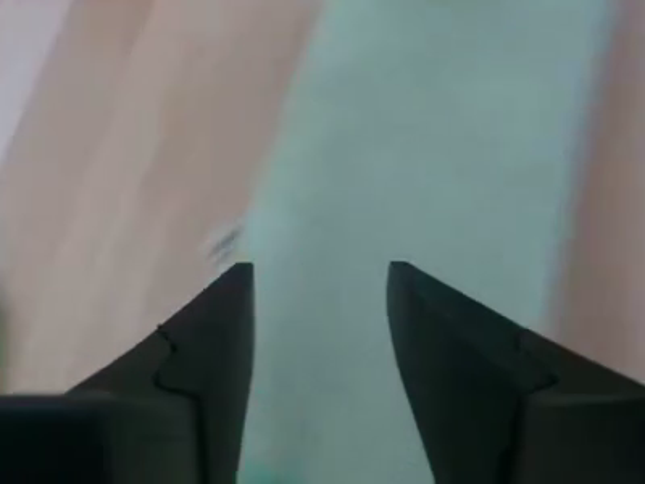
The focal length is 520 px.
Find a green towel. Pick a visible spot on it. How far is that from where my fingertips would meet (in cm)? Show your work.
Where the fingertips would meet: at (323, 289), depth ≈ 11.0 cm
Green towel: at (423, 163), depth ≈ 19.4 cm
Ahead = object depth - fingertip depth = 19.4 - 11.0 = 8.4 cm
Right of the fingertips ≈ 4.5 cm
Down from the fingertips ≈ -3.2 cm
Total distance = √(ahead² + right² + down²) = √(8.4² + 4.5² + (-3.2)²) = 10.1 cm
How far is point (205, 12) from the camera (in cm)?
24.3
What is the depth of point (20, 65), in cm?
25.9
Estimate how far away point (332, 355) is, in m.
0.18
